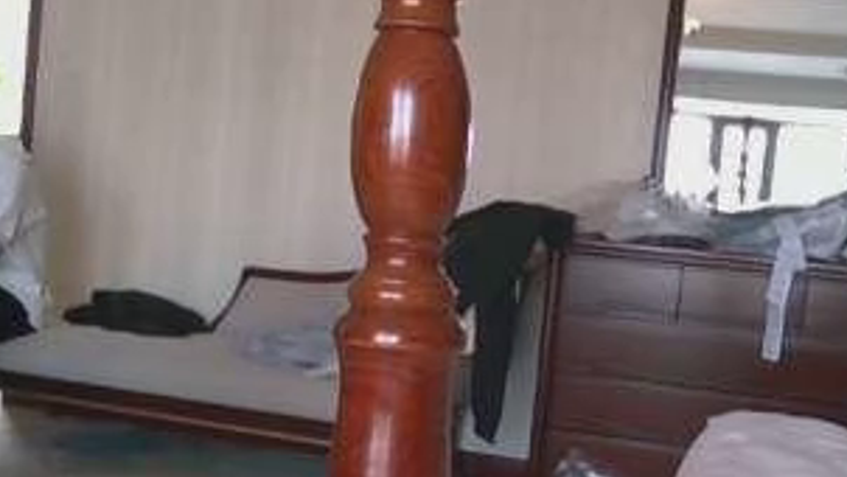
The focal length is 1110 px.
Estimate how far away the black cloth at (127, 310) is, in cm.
389.4
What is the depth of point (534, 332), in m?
3.465
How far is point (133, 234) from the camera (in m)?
4.169
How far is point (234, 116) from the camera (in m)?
4.058
